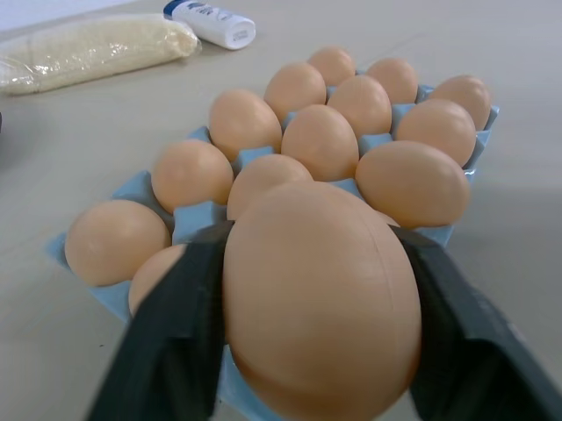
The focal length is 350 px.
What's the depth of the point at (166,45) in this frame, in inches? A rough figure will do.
13 in.
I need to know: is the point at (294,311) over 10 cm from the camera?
No.
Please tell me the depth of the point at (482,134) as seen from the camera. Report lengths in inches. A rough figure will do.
8 in.
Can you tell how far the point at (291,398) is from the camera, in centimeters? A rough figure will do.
6 cm.
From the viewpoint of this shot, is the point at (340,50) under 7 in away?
No.
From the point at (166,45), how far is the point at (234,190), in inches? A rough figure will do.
10 in.
